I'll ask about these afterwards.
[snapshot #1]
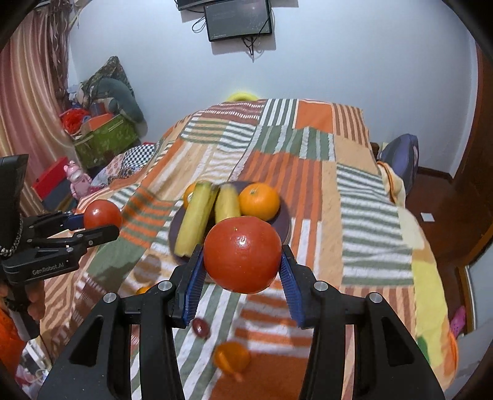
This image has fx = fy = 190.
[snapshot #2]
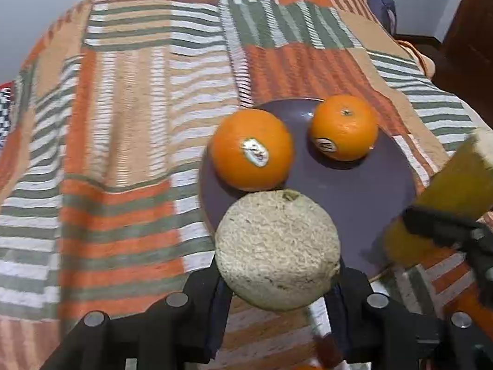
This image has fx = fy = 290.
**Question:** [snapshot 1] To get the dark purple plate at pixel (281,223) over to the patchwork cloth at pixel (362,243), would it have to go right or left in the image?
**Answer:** right

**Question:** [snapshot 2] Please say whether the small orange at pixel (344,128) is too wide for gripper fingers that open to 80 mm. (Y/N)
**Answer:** N

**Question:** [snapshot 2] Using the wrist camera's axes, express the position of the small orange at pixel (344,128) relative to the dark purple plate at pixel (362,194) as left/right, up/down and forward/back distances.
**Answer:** left by 20 mm / up by 56 mm / back by 14 mm

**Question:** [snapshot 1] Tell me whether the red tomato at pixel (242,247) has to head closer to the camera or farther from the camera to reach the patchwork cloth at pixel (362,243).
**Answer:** farther

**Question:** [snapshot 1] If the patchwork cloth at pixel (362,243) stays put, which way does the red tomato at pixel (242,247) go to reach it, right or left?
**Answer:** right

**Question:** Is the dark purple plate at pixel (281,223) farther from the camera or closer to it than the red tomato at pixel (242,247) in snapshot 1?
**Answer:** farther

